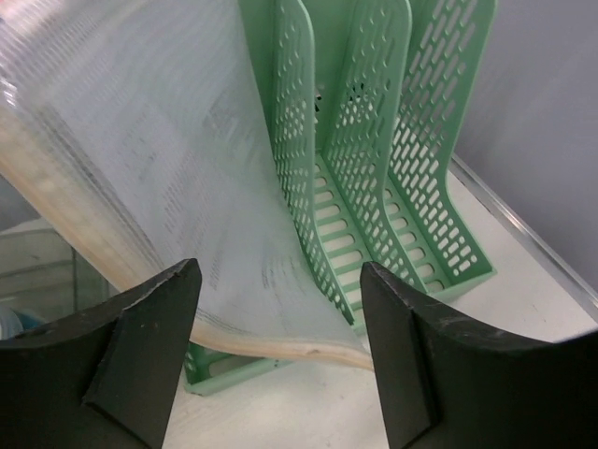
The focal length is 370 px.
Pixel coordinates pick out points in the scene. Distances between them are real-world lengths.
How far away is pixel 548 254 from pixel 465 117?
22.8 cm

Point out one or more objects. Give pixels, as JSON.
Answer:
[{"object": "pouch", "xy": [168, 168]}]

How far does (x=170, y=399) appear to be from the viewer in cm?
11.5

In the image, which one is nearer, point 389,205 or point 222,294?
point 222,294

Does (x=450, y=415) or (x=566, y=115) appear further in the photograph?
(x=566, y=115)

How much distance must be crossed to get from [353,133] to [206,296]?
0.880 feet

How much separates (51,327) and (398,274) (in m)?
0.37

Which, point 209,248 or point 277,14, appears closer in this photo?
point 209,248

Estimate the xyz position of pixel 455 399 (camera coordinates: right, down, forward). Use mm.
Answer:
(28, 30, 63)

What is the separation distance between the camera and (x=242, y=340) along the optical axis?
9.13 inches

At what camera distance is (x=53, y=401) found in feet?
0.20

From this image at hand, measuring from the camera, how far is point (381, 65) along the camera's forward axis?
32.3 cm

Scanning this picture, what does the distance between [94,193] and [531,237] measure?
21.59 inches

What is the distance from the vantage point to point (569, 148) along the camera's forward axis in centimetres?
44.6

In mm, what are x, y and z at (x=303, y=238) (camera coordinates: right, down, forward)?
(13, 12, 435)

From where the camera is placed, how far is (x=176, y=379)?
4.73 inches

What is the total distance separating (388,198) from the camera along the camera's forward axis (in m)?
0.50

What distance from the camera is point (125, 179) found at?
159mm
